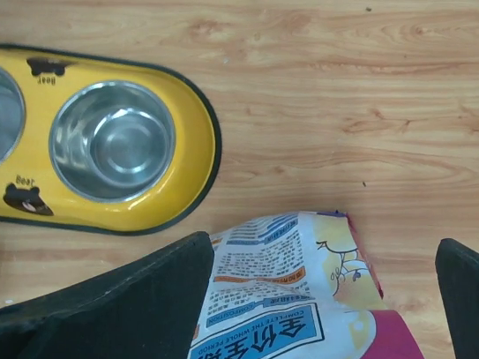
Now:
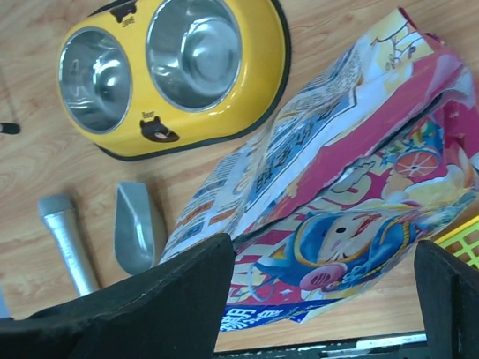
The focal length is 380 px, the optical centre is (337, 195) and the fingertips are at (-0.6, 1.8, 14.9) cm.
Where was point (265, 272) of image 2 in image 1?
out of view
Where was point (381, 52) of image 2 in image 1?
[329, 260]
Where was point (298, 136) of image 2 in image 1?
[255, 336]
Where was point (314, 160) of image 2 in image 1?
out of view
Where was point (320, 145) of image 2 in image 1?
out of view
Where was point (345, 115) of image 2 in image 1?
[313, 347]
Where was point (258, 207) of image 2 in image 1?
out of view
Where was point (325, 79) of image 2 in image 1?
[255, 236]
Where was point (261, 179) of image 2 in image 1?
out of view
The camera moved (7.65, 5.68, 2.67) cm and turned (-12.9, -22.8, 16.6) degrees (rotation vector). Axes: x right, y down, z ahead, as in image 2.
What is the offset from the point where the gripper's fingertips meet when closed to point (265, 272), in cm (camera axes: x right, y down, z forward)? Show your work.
Match in image 1: out of view, so can't triangulate
Depth ≈ 22.0 cm
Right of the camera = (x - centre x) * depth / focal length = (265 - 337) * 22.0 / 380 = -4.2 cm
Down from the camera = (y - centre y) * depth / focal length = (272 - 195) * 22.0 / 380 = 4.5 cm
From the fingertips = (right, down, depth) - fingertips = (-4.2, 4.5, 22.0) - (-0.6, 1.8, 14.9) = (-3.6, 2.7, 7.1) cm
Between the fingers? no
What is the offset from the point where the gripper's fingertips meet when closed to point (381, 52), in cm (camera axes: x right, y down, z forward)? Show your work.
Match in image 1: (329, 260)
Lens distortion: small
Corrected for the turn = (329, 260) rotated by (12.9, 22.8, -16.6) degrees = (493, 152)
Shift in x = 493 - 381 = 112 px
Pixels from centre = 493 - 337 = 156 px
Depth = (focal length * move right - pixels from centre * move ahead) / shift = (380 * 7.65 - 156 * 2.67) / 112 = (2907 - 416.52) / 112 = 2490.48 / 112 = 22.2 cm
Right of the camera = (x - centre x) * depth / focal length = (381 - 337) * 22.2 / 380 = 2.6 cm
Down from the camera = (y - centre y) * depth / focal length = (52 - 195) * 22.2 / 380 = -8.4 cm
From the fingertips = (right, down, depth) - fingertips = (2.6, -8.4, 22.2) - (-0.6, 1.8, 14.9) = (3.2, -10.2, 7.3) cm
Between the fingers? no
